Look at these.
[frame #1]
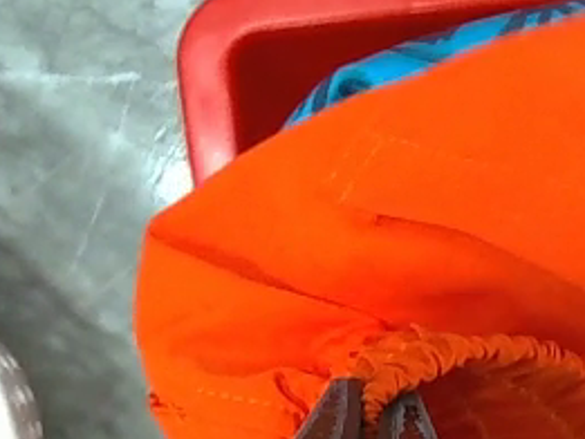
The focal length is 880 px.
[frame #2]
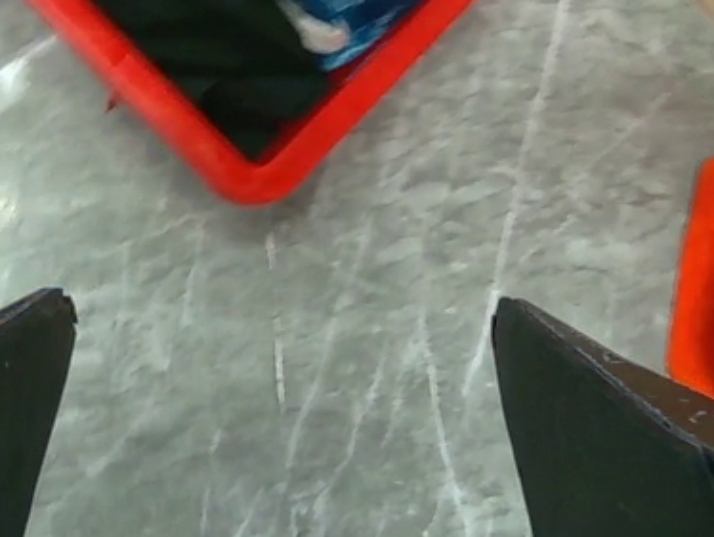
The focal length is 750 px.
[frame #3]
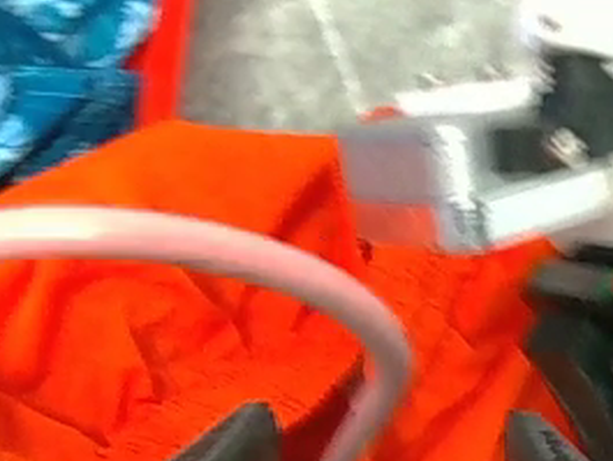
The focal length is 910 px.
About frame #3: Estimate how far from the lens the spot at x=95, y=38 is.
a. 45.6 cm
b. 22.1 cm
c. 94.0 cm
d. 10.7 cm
a
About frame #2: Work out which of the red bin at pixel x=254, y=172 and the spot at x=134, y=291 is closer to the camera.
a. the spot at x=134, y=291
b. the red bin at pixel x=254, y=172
b
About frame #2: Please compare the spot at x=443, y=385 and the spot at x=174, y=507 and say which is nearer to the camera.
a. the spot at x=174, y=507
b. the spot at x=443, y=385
a
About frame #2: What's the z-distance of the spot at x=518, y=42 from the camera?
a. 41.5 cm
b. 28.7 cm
a
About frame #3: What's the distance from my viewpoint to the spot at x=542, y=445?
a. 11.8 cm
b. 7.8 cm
a
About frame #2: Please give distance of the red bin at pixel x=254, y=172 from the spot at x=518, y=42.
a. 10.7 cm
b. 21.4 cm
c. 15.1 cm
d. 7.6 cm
b
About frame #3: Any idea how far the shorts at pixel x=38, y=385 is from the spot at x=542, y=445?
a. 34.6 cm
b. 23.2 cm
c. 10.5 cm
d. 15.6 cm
b
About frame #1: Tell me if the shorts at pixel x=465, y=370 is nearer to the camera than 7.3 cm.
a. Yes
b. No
b
